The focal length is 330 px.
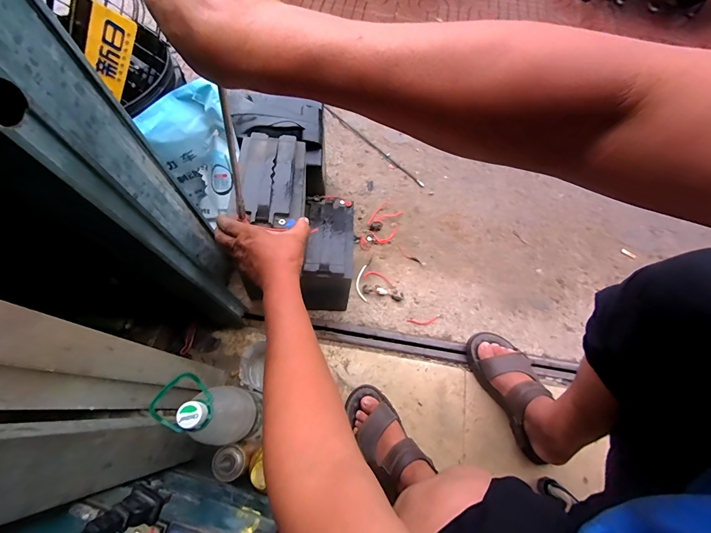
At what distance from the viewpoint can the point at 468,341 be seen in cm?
78.0

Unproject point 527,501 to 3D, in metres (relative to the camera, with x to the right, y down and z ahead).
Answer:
(0.151, 0.207, 0.291)

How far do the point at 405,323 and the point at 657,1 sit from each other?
7.828ft

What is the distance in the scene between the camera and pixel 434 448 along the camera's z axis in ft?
2.260

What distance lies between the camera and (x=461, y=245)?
3.142 feet

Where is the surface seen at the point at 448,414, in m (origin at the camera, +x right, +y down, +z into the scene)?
(0.203, 0.325, 0.726)

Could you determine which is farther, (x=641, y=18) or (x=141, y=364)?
(x=641, y=18)

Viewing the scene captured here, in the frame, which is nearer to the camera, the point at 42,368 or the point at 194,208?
the point at 42,368

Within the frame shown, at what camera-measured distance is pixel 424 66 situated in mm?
215

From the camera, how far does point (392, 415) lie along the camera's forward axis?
68.0cm

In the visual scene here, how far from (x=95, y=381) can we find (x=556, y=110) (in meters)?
0.474

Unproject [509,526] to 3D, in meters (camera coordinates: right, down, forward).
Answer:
(0.122, 0.206, 0.261)

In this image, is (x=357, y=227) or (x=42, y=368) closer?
(x=42, y=368)

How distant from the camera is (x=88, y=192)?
0.311m

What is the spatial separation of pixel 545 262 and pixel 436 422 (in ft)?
1.829

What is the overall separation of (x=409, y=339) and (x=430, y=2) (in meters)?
1.799

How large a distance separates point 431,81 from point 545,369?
0.761m

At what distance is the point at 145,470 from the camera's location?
0.425 metres

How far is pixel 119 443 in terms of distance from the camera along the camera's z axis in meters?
0.358

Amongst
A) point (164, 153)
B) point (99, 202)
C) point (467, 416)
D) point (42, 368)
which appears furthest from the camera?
point (467, 416)

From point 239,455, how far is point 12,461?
12.67 inches

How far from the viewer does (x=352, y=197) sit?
3.490 feet

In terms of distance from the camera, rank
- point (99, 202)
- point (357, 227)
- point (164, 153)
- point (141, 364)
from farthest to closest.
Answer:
point (357, 227), point (164, 153), point (141, 364), point (99, 202)
